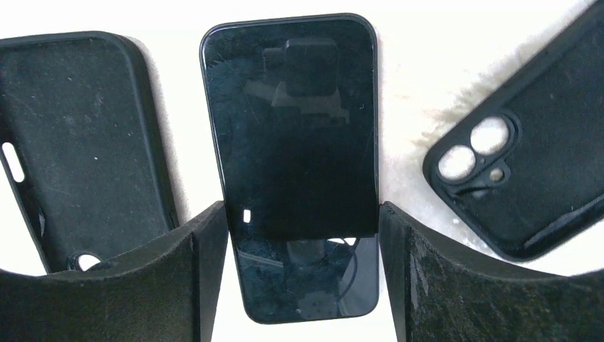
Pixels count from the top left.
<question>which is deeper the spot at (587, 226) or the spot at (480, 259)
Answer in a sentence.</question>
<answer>It would be the spot at (587, 226).</answer>
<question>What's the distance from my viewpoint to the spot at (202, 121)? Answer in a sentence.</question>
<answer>It's about 14.3 centimetres away.</answer>
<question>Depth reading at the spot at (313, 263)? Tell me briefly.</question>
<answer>Close to 15.5 centimetres.</answer>
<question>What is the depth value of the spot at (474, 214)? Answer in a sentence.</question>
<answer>It's 14.4 centimetres away.</answer>
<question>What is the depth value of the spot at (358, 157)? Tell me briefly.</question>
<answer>13.9 centimetres from the camera.</answer>
